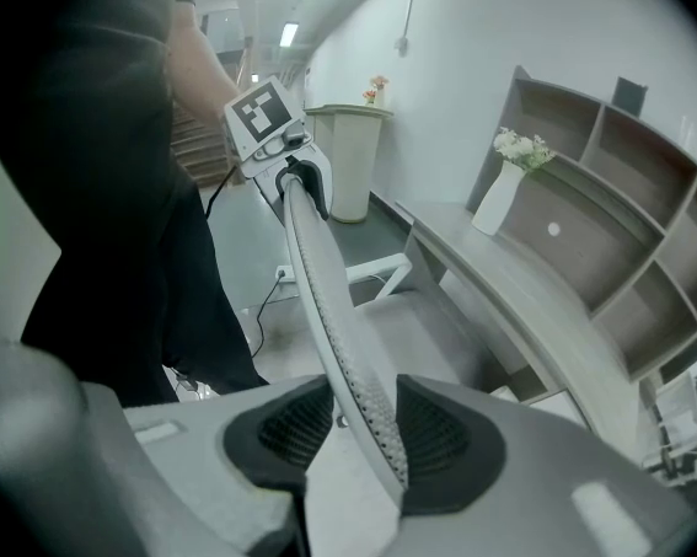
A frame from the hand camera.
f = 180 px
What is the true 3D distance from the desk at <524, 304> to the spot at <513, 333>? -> 0.077 m
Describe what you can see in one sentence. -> Two grippers hold a perforated, light-coloured chair back in a room with a desk with shelves, flowers in a white vase, and a person in dark clothes standing on the left.
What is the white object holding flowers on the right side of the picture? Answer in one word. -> Vase
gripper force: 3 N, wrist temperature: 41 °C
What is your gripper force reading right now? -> 3 N
